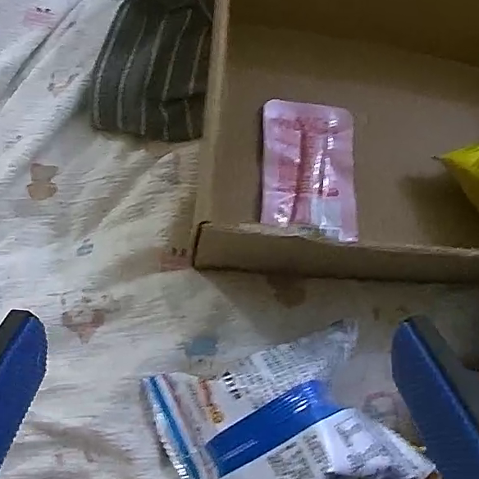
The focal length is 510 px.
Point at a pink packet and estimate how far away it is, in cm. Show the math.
Position in the image: (307, 179)
Edges: (262, 169), (353, 171)
Size in pixels = √((353 - 262)² + (171 - 169)²) = 91 px
Real size ≈ 5.9 cm
Depth = focal length × real size / size in pixels = 510 × 5.9 / 91 = 33.1 cm
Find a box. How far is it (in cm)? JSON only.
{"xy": [449, 34], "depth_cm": 32.9}
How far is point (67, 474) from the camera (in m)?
0.205
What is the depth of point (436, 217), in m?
0.307
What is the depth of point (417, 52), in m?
0.355
